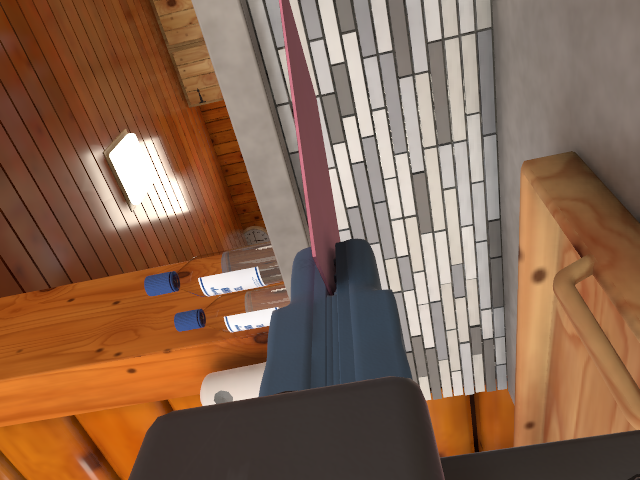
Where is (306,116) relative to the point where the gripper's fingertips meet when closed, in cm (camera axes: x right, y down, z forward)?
(-1.1, -5.3, 0.8)

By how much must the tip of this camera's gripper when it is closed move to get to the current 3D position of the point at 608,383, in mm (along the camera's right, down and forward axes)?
(111, 46, 47)

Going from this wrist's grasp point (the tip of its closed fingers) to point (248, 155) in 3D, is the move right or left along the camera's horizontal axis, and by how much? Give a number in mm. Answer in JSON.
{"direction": "left", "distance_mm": 76}

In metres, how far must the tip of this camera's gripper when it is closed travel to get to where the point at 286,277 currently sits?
0.413

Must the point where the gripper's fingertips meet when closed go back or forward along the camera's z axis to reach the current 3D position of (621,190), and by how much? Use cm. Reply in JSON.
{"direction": "forward", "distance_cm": 12.2}

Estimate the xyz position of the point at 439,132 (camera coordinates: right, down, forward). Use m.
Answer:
(0.118, -0.106, 0.499)

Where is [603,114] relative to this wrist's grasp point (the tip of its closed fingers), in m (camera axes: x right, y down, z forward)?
(0.153, -0.083, 0.125)

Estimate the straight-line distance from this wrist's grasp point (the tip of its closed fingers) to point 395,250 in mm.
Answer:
431

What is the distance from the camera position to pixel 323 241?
0.136 m

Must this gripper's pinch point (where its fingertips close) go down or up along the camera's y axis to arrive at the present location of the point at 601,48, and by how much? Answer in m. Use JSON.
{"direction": "up", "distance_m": 0.116}

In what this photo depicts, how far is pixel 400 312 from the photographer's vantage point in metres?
0.620

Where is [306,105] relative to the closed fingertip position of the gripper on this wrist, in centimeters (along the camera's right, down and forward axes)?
(-1.1, -5.9, 1.7)

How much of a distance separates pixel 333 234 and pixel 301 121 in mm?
45

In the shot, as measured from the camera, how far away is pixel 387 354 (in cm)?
10.3

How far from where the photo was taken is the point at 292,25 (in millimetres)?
187

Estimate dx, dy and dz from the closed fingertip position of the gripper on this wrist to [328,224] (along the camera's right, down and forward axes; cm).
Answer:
(-0.4, -1.8, 0.5)

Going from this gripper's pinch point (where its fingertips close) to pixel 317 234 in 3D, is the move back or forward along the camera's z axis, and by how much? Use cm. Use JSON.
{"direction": "back", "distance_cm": 3.2}

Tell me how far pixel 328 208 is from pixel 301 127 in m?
0.041

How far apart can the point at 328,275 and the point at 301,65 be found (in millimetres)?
96

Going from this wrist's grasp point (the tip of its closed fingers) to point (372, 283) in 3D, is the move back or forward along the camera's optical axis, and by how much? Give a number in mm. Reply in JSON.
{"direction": "back", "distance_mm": 29}
